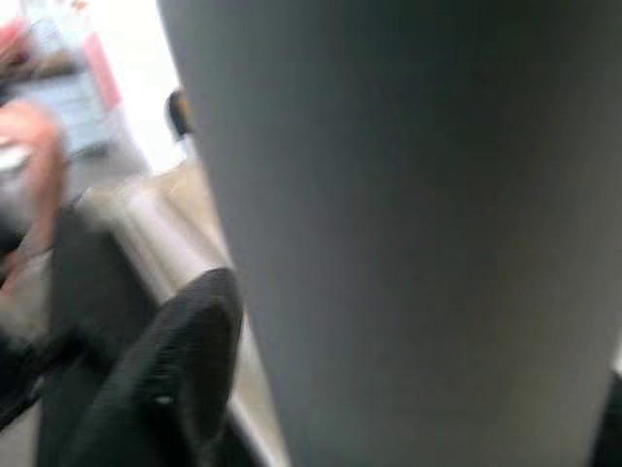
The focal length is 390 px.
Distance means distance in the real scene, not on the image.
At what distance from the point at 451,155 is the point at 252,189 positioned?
0.02 metres

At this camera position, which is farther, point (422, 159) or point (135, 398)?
point (135, 398)

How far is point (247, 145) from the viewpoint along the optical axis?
0.147 feet

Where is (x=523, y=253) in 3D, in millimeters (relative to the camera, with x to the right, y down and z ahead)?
(22, 3, 42)

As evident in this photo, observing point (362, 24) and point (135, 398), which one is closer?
point (362, 24)

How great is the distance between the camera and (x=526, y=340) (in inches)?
1.82

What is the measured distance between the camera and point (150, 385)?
6.0 cm

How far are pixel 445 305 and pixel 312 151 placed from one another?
0.073 ft

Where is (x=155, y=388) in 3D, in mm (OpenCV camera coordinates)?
(-24, 24, 60)

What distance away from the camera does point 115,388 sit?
61 mm

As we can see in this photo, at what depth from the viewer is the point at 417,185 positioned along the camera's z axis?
0.125 ft

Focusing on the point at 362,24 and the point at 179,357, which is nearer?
the point at 362,24

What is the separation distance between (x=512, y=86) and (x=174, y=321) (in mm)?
61

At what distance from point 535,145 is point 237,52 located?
0.102ft

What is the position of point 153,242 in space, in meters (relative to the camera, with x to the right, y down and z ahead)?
(-0.145, 0.012, 0.359)

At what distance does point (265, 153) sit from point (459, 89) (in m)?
0.02

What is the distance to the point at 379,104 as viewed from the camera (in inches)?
1.43

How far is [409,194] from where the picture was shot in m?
0.04

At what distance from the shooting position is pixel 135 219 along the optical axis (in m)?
0.39

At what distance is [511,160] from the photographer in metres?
0.04

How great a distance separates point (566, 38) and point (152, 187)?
442 millimetres
